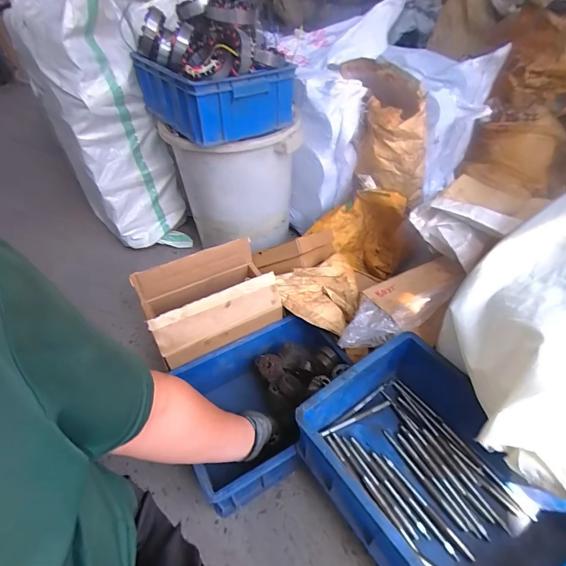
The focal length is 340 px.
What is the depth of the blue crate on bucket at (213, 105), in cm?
93.3
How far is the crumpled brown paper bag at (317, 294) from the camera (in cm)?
86.3
